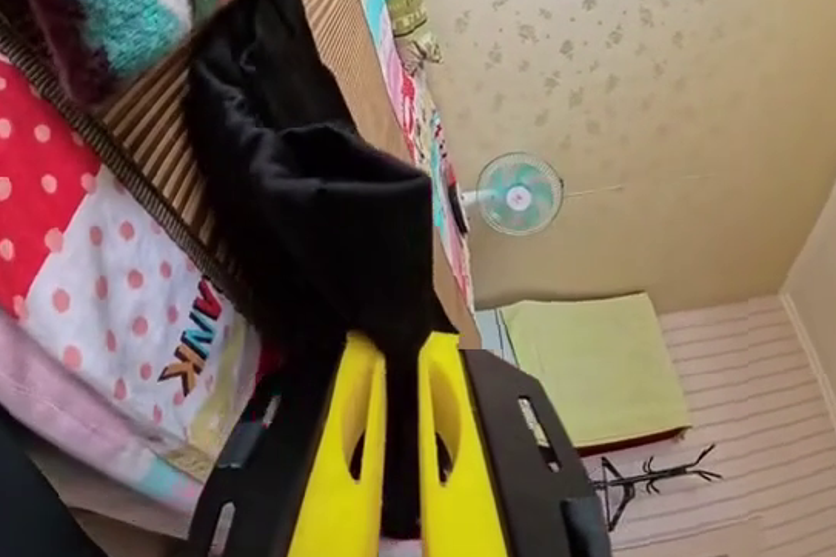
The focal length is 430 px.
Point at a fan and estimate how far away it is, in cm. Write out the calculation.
Pixel: (519, 194)
Edges: (484, 169), (552, 219)
Size in the image = sqrt((552 - 484)**2 + (219 - 169)**2) = 84 px
Real size ~ 45.8 cm
Depth = focal length * real size / size in the image = 430 * 45.8 / 84 = 234.5 cm
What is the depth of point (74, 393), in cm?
19.5
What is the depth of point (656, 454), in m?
3.007
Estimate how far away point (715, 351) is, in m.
3.311
